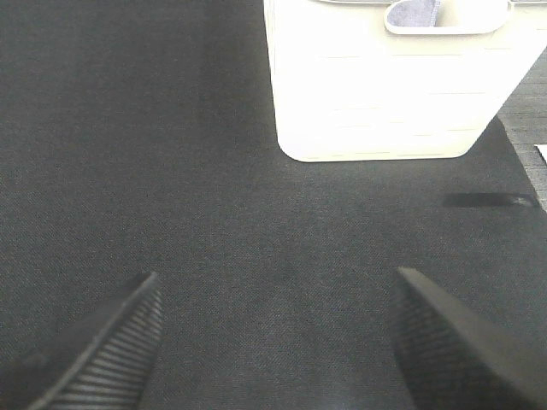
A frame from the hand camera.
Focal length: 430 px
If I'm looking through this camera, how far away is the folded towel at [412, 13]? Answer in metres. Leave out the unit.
0.488
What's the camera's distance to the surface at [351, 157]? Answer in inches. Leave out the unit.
17.4
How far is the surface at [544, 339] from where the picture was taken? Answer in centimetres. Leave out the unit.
35.2
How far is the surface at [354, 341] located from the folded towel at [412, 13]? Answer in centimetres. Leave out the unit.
36.4
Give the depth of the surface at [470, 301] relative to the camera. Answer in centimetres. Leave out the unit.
36.8
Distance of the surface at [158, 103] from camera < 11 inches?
No.
